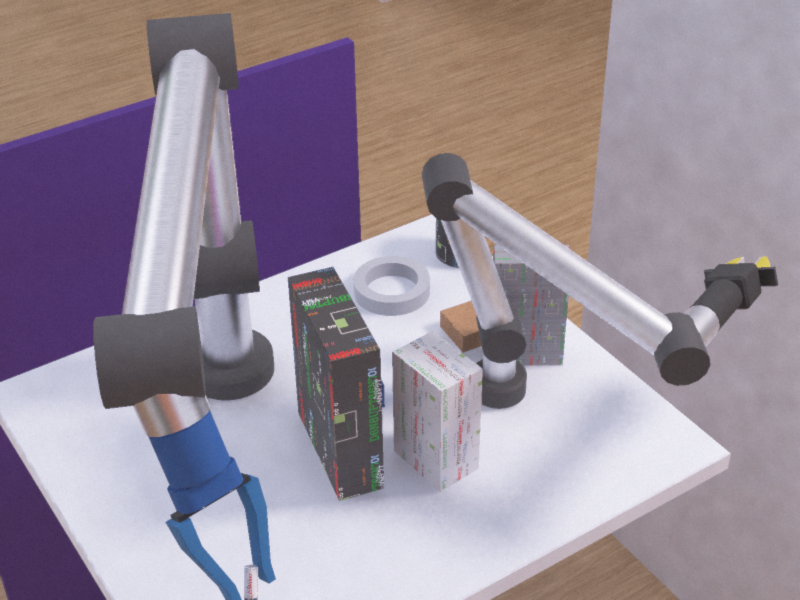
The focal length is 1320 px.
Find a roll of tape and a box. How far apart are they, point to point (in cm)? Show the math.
Roll of tape: at (391, 301), depth ≈ 184.2 cm
Box: at (436, 409), depth ≈ 151.5 cm
Offset across the image ≈ 13.5 cm
Depth offset = 184.2 - 151.5 = 32.7 cm
Straight-line distance = sqrt(offset across the image^2 + depth offset^2) = sqrt(13.5^2 + 32.7^2) = 35.4 cm
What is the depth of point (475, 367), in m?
1.520
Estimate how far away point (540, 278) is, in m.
1.677
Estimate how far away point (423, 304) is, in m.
1.872
